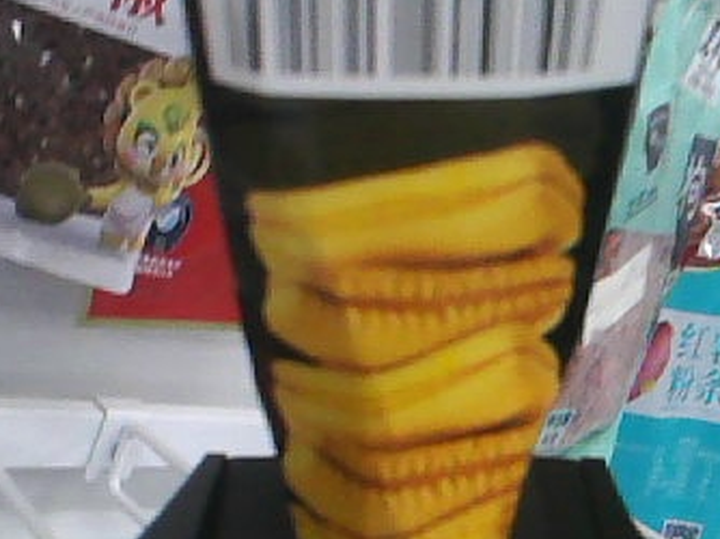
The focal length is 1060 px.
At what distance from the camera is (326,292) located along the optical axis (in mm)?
75

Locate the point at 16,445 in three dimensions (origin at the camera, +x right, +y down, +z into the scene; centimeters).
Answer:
(-15.9, 8.2, 50.5)

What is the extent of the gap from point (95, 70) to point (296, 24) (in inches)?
12.78

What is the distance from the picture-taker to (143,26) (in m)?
0.381

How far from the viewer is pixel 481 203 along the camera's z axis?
0.246ft

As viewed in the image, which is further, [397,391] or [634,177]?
[634,177]

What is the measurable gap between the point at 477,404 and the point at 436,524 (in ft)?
0.037

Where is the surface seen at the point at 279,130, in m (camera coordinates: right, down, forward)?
(-0.005, -0.009, 0.072)

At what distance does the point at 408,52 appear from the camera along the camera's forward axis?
7.0 centimetres

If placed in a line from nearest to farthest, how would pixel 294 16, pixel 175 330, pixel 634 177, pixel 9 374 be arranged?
pixel 294 16 < pixel 634 177 < pixel 9 374 < pixel 175 330

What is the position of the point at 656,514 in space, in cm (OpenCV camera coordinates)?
(20.3, 16.8, 72.5)

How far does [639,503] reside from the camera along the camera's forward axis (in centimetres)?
71.6

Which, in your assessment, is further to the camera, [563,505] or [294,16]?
[563,505]

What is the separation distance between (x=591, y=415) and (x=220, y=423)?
0.288 metres

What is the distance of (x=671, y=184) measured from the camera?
0.334 meters

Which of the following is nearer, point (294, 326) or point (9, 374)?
point (294, 326)

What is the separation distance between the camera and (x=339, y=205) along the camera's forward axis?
0.073 m

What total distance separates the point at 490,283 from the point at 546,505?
3.3 centimetres

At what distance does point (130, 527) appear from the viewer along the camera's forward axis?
0.595m

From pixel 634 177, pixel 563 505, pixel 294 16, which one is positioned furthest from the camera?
pixel 634 177

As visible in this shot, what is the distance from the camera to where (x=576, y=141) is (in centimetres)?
7.6

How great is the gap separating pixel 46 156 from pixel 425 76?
330 mm
